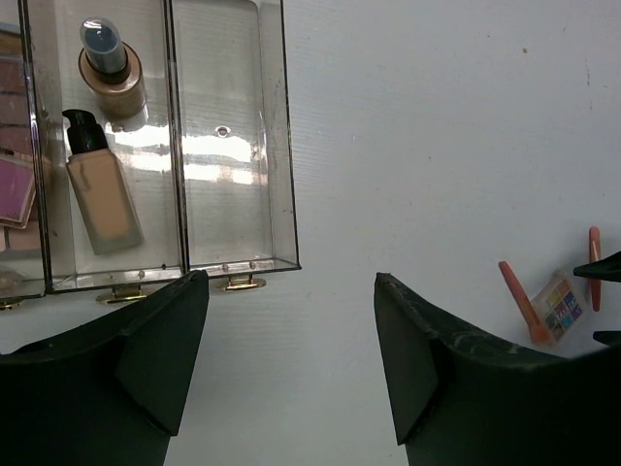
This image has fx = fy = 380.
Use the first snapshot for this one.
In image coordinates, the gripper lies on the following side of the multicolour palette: left.
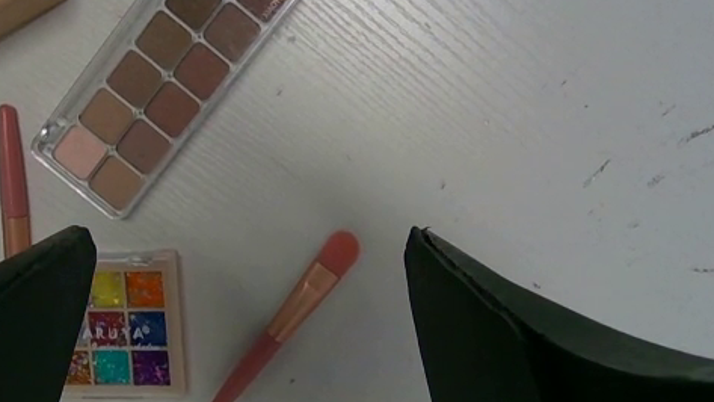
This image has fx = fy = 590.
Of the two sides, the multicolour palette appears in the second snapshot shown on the left.
